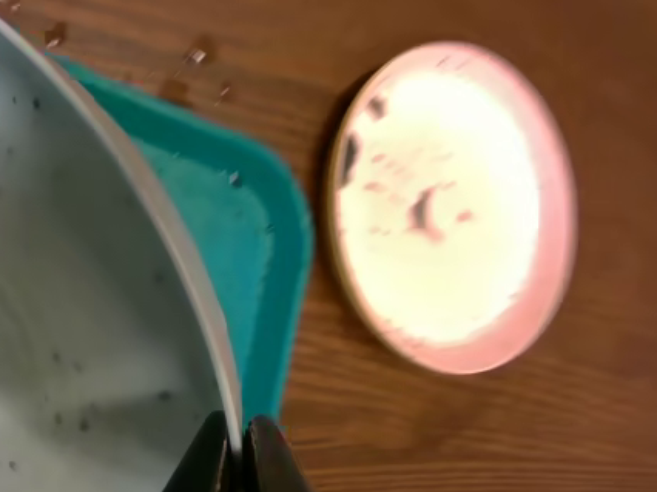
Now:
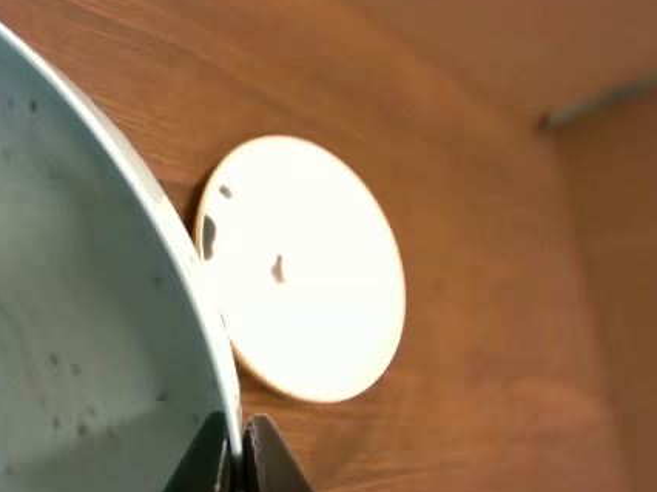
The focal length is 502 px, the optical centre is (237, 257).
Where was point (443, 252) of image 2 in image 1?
[628, 214]
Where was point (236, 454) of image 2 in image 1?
on the gripper
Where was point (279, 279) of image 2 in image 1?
[422, 223]
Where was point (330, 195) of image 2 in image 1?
[505, 126]
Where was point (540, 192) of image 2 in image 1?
out of view
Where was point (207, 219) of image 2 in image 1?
[350, 139]
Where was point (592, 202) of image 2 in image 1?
out of view
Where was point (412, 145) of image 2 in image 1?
[623, 71]
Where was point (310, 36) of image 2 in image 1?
out of view
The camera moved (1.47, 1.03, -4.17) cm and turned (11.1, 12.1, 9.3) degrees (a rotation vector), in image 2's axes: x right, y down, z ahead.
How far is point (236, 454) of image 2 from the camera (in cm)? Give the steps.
In image 1: it moves with the camera, so can't triangulate
Depth by eye: about 7.9 cm
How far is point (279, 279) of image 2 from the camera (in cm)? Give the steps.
In image 1: (422, 223)
Lens distortion: small
Corrected for the turn = (422, 223) rotated by (-11.1, -12.1, -9.3) degrees = (309, 300)
Parallax in x = 309 - 279 = 30 px
Pixels from centre = 309 - 237 = 72 px
Depth = (focal length * move right - pixels from centre * move ahead) / parallax = (502 * 1.47 - 72 * (-4.17)) / 30 = (737.94 - (-300.24)) / 30 = 1038.18 / 30 = 34.6 cm
